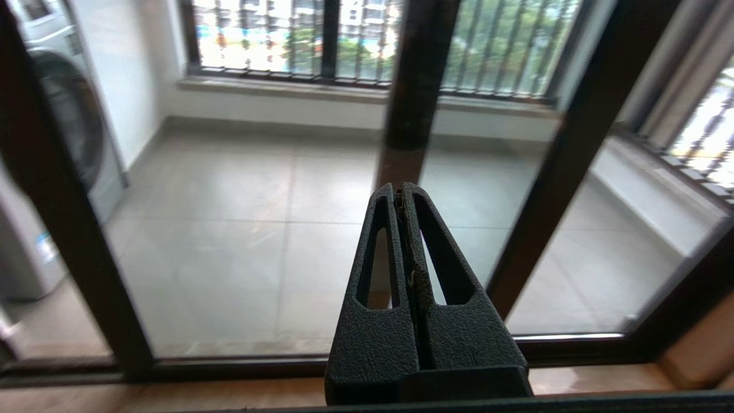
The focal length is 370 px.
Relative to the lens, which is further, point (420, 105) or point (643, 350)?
point (643, 350)

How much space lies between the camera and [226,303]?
0.94 m

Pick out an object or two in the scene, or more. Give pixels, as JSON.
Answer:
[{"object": "pane", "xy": [240, 240]}]

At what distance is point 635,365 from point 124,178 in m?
1.65

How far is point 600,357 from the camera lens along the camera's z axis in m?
1.30

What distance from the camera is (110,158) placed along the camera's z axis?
2.115ft

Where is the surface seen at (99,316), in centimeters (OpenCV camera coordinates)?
(-61.7, 24.3, 83.6)

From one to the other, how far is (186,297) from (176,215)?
0.26m

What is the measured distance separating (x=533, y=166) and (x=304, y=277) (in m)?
0.60

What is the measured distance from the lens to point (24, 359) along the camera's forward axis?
1.03 m

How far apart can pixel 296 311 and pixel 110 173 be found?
0.54 m

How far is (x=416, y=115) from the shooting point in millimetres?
628

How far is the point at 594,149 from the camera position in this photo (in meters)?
0.69

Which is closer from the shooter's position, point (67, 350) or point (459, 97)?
point (459, 97)

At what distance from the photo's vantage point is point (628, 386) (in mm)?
1200

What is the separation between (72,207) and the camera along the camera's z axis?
0.65 meters

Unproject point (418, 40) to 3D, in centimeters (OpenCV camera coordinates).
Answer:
(7.5, -25.5, 55.0)

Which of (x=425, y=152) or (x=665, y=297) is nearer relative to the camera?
(x=425, y=152)
